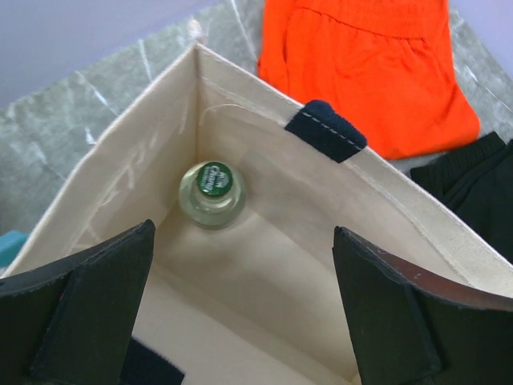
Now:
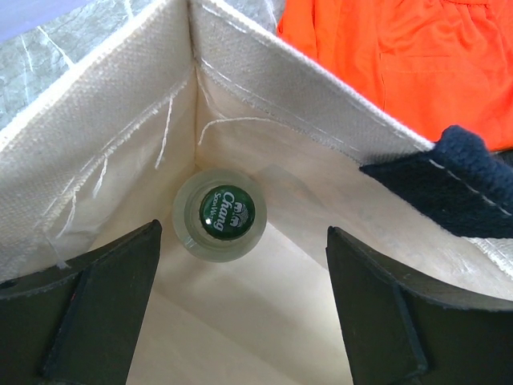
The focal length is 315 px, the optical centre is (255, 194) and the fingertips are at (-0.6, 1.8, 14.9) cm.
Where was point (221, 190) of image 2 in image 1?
[209, 164]
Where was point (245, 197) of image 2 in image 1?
[226, 169]
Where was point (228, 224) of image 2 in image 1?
[215, 186]
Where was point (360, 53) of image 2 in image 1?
[322, 80]
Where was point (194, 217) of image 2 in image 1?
[194, 190]
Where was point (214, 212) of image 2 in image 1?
[205, 179]
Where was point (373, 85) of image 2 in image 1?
[334, 103]
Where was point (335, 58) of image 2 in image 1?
[303, 84]
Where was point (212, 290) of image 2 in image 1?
[215, 267]
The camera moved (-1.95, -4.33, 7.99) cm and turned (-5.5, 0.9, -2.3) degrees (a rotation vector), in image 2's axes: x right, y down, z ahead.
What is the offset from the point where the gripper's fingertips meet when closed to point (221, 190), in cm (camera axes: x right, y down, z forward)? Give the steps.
In image 1: (209, 164)
Lens distortion: small
Without the rotation = (209, 164) rotated by (5.5, -0.9, 2.3) degrees = (205, 131)
Parallax in y = 131 - 190 = -59 px
Pixels from centre = 131 - 194 = -63 px
Depth = (focal length × move down - pixels from centre × move ahead) / parallax = (315 × (-4.33) - (-63) × 7.99) / (-59) = (-1363.95 - (-503.37)) / (-59) = -860.58 / (-59) = 14.6 cm
Right of the camera = (x - centre x) × depth / focal length = (221 - 255) × 14.6 / 315 = -1.6 cm
Down from the camera = (y - centre y) × depth / focal length = (190 - 194) × 14.6 / 315 = -0.2 cm
From the fingertips = (right, down, depth) - fingertips = (-1.6, -0.2, 14.6) - (-0.6, 1.8, 14.9) = (-1.0, -2.0, -0.3) cm
Between the fingers? maybe
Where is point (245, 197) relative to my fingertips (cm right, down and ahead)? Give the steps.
In image 1: (226, 169)
Lens distortion: small
Without the rotation = (226, 169) rotated by (5.5, -0.9, 2.3) degrees = (222, 137)
Parallax in y = 137 - 197 = -60 px
Pixels from centre = 137 - 194 = -57 px
Depth = (focal length × move down - pixels from centre × move ahead) / parallax = (315 × (-4.33) - (-57) × 7.99) / (-60) = (-1363.95 - (-455.43)) / (-60) = -908.52 / (-60) = 15.1 cm
Right of the camera = (x - centre x) × depth / focal length = (245 - 255) × 15.1 / 315 = -0.5 cm
Down from the camera = (y - centre y) × depth / focal length = (197 - 194) × 15.1 / 315 = 0.1 cm
From the fingertips = (right, down, depth) - fingertips = (-0.5, 0.1, 15.1) - (-0.6, 1.8, 14.9) = (0.1, -1.7, 0.2) cm
Between the fingers? maybe
